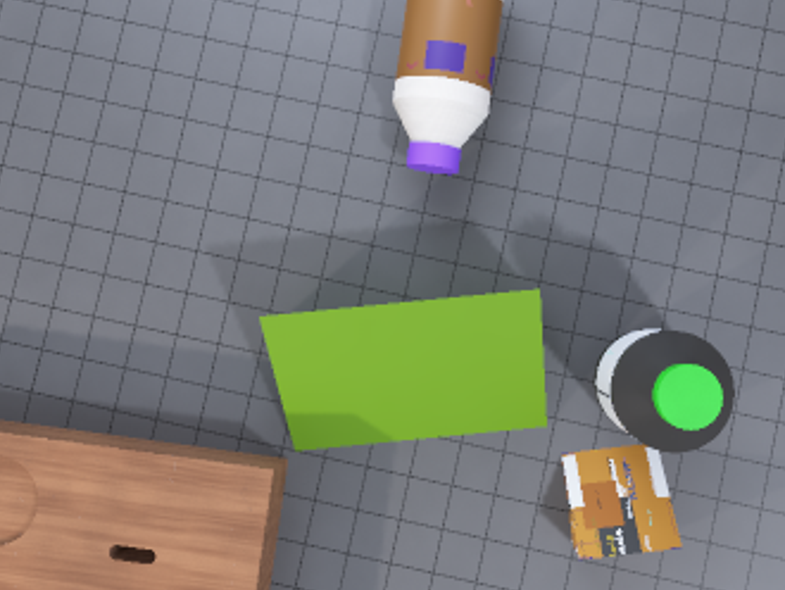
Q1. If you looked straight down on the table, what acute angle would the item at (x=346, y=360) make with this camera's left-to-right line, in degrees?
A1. Approximately 5 deg

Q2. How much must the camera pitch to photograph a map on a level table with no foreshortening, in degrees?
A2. Approximately 5 deg

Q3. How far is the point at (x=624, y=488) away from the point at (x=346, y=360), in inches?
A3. Approximately 6.8 in

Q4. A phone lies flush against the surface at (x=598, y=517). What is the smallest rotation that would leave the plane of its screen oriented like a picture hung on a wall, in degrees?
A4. Approximately 51 deg

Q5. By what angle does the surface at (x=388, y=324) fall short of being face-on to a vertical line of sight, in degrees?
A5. Approximately 42 deg

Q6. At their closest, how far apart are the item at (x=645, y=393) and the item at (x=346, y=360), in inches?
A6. Approximately 1.2 in

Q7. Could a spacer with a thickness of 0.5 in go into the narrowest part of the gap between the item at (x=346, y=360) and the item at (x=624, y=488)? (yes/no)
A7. Yes

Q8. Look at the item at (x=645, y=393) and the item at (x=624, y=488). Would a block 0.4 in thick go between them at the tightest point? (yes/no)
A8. No

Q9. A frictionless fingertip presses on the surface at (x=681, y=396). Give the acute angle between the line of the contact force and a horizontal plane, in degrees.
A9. Approximately 90 deg

